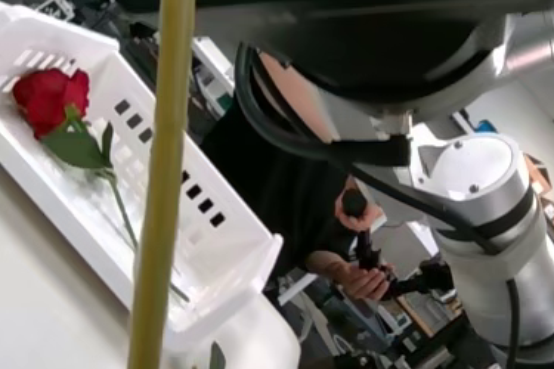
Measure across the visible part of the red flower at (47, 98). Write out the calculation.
Physical size ~ 7.9 cm
Edge pixels: (22, 111), (88, 80)
Size in pixels = sqrt((88 - 22)**2 + (111 - 80)**2) = 73 px
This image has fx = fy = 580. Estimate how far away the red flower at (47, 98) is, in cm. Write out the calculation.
Distance from the camera = focal length * physical size / size in pixels = 580 * 7.9 / 73 = 62.8 cm
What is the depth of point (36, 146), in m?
0.630
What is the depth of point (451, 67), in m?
0.170
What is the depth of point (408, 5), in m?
0.117
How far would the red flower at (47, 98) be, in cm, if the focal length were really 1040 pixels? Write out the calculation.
Distance from the camera = focal length * physical size / size in pixels = 1040 * 7.9 / 73 = 112.5 cm
